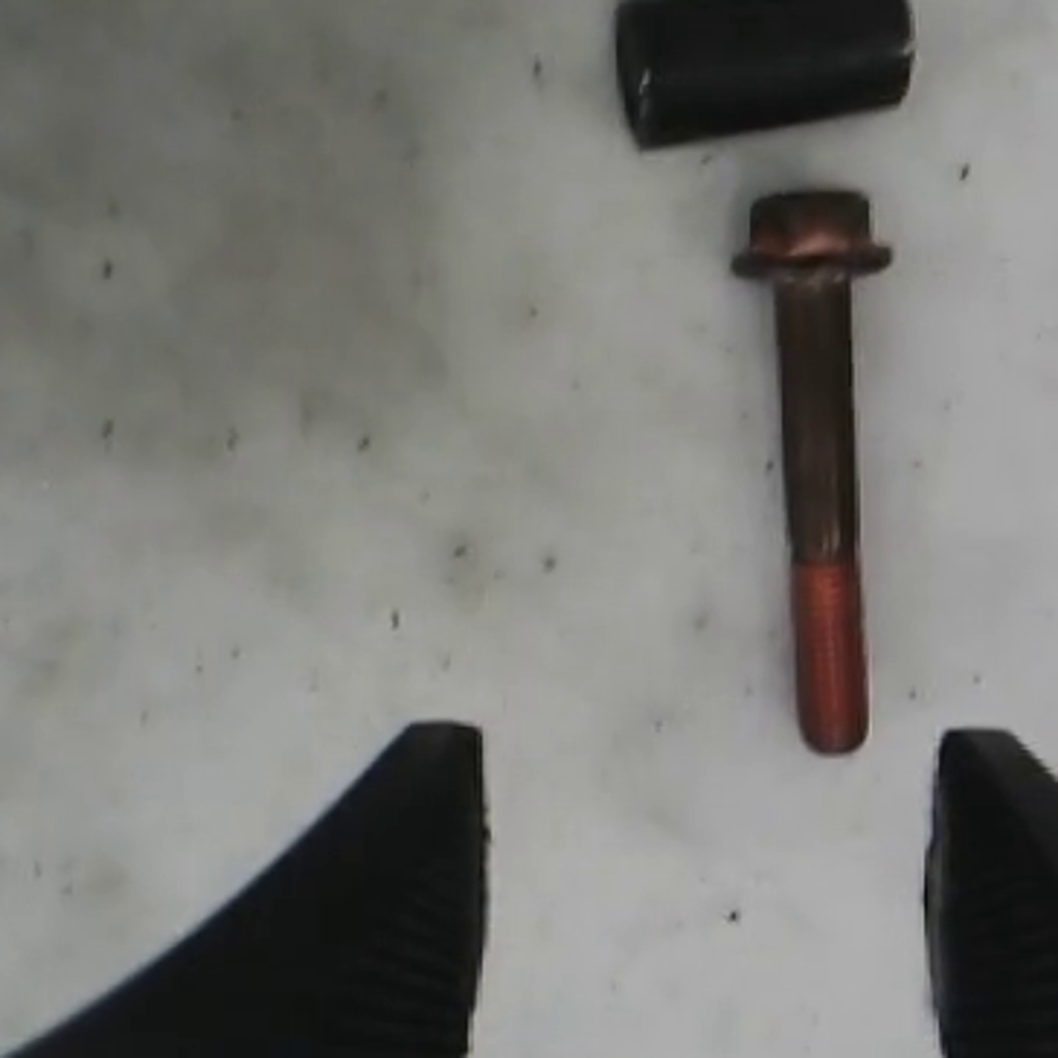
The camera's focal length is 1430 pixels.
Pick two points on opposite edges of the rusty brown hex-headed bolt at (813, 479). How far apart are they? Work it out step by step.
Physical size ≈ 7.4 cm
Edge pixels: (813, 193), (813, 748)
Size in the image = 748 − 193 = 555 px
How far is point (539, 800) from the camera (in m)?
0.19
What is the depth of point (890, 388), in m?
0.19
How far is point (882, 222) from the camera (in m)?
0.19
